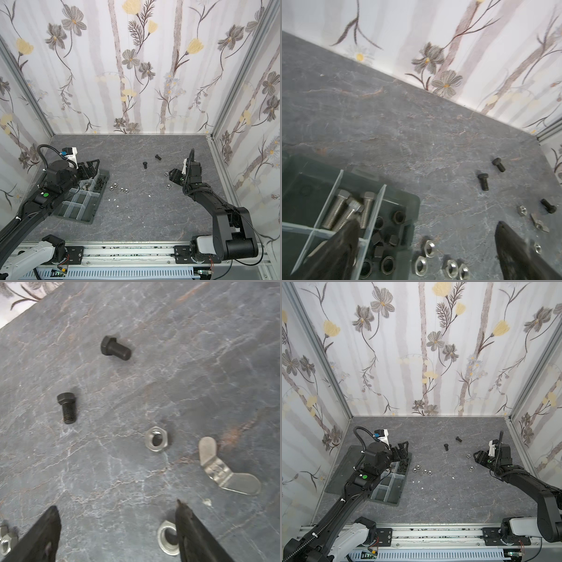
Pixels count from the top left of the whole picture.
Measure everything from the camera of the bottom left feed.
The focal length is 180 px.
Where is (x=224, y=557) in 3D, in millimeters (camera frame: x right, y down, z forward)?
(28, 43, 70)

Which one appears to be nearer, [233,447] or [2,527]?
[233,447]

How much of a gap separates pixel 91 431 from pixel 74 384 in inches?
3.27

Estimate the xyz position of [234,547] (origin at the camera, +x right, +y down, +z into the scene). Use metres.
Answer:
(0.074, 0.093, 0.163)

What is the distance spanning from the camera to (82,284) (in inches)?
12.84

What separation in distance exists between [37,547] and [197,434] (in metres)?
0.16

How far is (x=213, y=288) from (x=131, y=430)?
0.18 meters

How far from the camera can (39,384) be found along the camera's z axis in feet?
1.03

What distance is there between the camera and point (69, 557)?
0.22 metres

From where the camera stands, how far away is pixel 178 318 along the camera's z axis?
0.746ft

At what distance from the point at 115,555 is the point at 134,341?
0.24 m

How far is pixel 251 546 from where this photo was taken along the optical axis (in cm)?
16.0

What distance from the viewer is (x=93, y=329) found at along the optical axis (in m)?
0.29

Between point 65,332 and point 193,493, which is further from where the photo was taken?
point 65,332

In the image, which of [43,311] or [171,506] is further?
[43,311]

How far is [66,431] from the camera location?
10.29 inches

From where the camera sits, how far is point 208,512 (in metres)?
0.17
